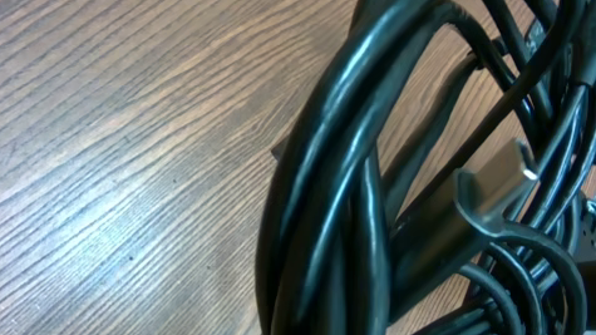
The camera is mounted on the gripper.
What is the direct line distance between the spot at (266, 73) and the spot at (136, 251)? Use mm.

181 millimetres

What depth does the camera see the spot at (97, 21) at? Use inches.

12.4 inches

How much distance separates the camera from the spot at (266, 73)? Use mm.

360 millimetres

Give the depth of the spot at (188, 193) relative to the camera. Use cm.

29.9 centimetres

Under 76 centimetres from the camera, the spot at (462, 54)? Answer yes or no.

yes

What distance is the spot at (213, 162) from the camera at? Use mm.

314 millimetres

